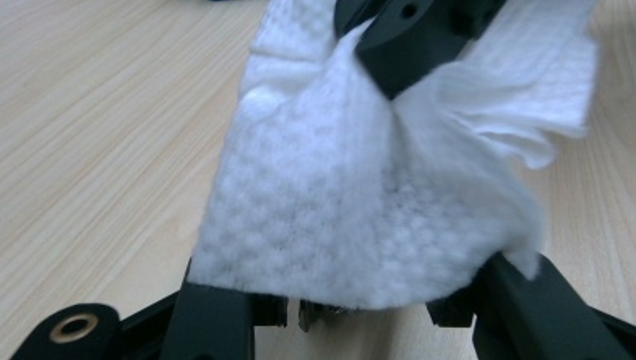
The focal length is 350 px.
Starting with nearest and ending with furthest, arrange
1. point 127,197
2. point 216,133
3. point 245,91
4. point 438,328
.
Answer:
point 245,91
point 438,328
point 127,197
point 216,133

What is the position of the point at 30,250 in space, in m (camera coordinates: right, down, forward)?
(-0.124, 0.030, 0.149)

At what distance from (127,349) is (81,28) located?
1.022 feet

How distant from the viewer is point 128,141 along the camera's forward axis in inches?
7.48

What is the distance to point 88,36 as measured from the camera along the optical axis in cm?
27.1

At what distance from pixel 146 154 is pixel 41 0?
269 millimetres

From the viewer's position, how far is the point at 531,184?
0.516 feet

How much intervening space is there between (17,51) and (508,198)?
347 mm

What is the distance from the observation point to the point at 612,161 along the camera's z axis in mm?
163

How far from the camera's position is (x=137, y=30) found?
27.3 centimetres

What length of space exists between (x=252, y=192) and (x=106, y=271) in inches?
4.17

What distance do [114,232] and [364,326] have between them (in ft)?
0.371

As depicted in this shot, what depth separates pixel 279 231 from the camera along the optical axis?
0.070 metres

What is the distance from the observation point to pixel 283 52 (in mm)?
86

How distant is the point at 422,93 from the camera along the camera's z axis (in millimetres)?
70

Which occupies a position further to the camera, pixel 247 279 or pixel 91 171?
pixel 91 171

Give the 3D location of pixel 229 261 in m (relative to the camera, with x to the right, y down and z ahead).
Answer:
(-0.016, 0.015, 0.064)

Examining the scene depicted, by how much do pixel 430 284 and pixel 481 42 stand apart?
5.2cm

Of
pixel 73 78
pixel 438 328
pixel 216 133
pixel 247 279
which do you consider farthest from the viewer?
pixel 73 78

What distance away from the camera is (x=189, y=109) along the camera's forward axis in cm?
20.5

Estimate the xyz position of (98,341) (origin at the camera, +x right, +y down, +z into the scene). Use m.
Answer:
(-0.034, 0.025, 0.054)

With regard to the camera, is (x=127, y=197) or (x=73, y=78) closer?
(x=127, y=197)
